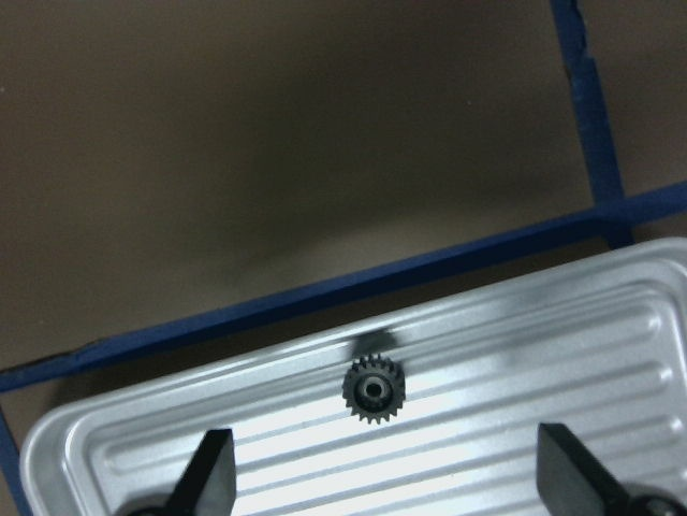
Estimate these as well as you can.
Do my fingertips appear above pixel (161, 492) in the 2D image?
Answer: Yes.
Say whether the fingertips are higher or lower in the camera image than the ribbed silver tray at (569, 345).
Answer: In the camera image, the fingertips appear lower than the ribbed silver tray at (569, 345).
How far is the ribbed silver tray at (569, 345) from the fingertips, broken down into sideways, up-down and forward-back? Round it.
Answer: 7 cm right, 3 cm up and 2 cm forward to get there.
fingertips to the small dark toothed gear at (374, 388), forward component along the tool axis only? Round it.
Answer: 1 cm ahead.
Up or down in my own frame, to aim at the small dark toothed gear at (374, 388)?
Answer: It's up.
